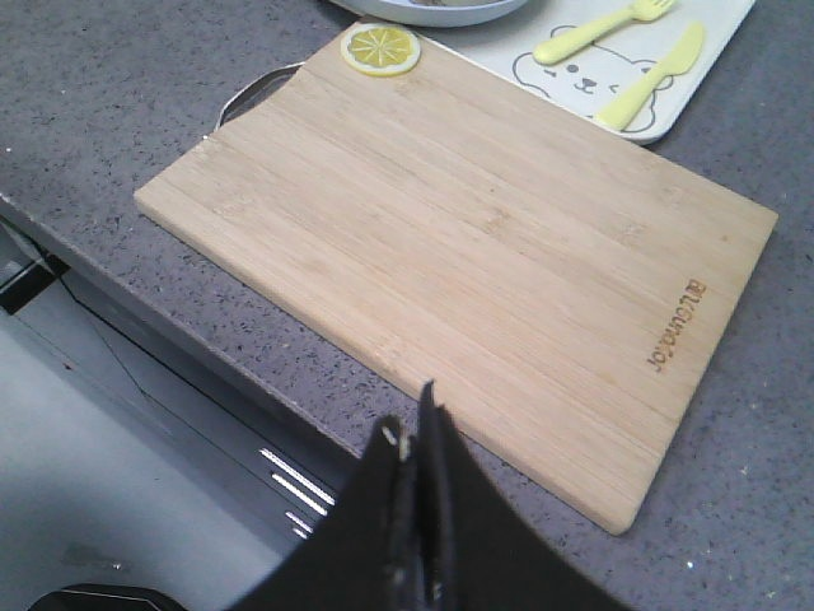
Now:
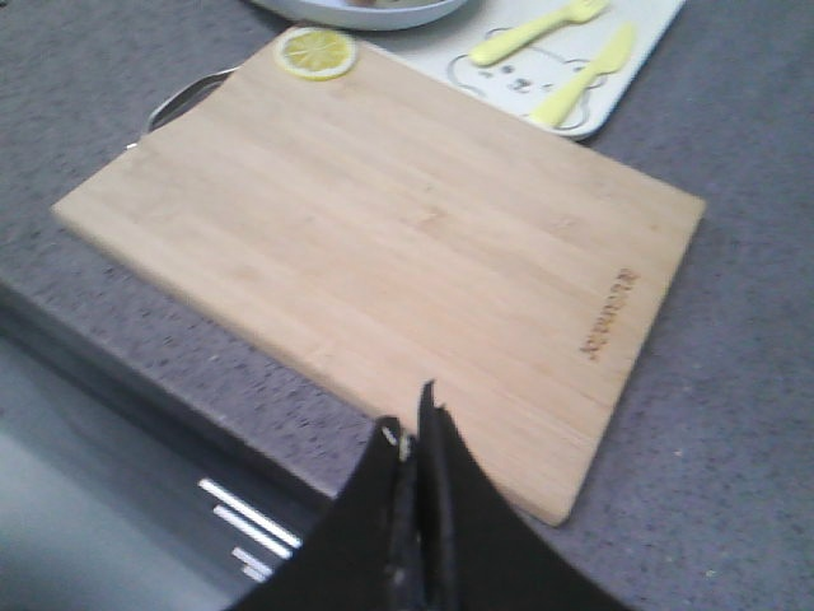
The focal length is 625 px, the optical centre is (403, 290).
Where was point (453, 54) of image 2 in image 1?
[516, 52]
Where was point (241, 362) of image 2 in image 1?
[311, 351]
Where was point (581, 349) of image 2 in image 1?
[648, 360]
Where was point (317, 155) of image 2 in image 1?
[384, 153]
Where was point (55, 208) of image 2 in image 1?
[135, 194]
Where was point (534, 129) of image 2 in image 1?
[600, 131]
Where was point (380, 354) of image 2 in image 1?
[445, 354]
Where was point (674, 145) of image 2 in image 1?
[745, 153]
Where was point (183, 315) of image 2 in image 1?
[253, 305]
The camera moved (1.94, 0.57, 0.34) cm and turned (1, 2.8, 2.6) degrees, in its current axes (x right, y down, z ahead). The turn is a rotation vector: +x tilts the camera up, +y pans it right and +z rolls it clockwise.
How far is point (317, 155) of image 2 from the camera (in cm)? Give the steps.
Match in image 1: (384, 153)
Lens distortion: small
With the camera's turn undone = (384, 153) rotated by (-1, -2.8, -2.6) degrees = (348, 166)
Shift in x = 348 - 317 = 31 px
Pixels from centre = 348 - 403 = -55 px
Depth = (focal length * move right - pixels from centre * move ahead) / shift = (625 * 1.94 - (-55) * 0.34) / 31 = (1212.5 - (-18.7)) / 31 = 1231.2 / 31 = 39.7 cm
